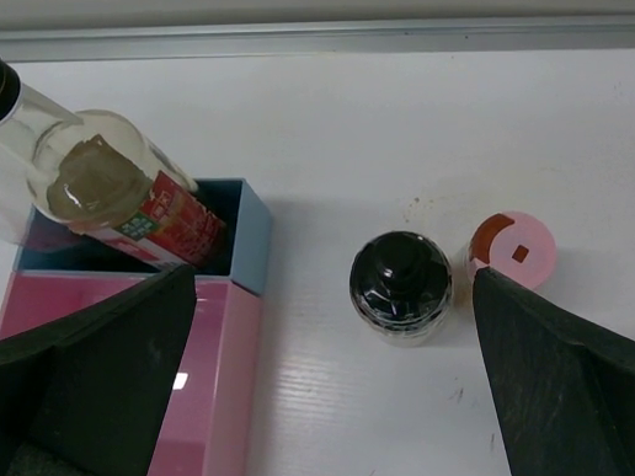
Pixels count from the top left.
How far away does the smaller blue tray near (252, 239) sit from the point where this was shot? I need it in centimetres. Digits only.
36.6
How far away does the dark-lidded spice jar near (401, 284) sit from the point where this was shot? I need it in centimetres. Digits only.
24.7
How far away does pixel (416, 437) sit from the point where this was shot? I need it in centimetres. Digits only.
34.4
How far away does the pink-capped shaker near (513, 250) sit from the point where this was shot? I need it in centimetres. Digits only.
26.3
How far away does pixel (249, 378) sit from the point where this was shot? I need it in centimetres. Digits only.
36.7
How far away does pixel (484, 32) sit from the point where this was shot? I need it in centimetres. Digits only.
43.9
